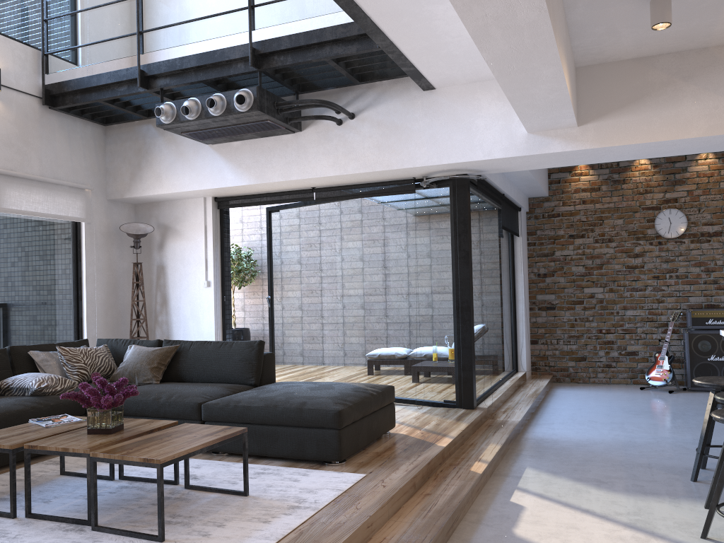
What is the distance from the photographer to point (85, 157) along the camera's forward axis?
20.1 feet

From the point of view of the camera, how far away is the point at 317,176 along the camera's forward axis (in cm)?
545

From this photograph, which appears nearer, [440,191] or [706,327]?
[440,191]

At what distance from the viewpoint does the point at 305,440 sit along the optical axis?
382cm

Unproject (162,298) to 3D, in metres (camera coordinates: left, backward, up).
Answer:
(2.09, -6.57, -0.18)

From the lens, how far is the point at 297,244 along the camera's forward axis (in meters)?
6.81

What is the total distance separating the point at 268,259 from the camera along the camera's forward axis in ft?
23.2

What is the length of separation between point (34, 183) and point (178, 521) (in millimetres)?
3904

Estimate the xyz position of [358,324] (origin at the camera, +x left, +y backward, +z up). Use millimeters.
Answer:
(39, -6270, -430)

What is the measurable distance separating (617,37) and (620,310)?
4.50 meters

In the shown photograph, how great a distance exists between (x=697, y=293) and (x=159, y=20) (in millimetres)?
6576

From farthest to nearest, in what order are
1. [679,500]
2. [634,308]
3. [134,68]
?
1. [634,308]
2. [134,68]
3. [679,500]

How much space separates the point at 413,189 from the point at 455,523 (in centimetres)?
314

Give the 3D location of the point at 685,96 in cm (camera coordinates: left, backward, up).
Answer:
(-226, -437, 129)

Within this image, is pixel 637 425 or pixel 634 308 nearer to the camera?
pixel 637 425

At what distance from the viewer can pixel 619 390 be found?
7419 mm

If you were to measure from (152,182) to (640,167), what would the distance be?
5.76 meters

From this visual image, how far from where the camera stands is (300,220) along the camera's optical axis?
6773 millimetres

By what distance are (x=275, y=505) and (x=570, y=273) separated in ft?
19.7

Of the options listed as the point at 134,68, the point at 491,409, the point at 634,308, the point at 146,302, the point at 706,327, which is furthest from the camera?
the point at 634,308

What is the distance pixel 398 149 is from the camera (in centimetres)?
517

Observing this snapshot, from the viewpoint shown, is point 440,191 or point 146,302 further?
point 146,302

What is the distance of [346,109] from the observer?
5199 millimetres
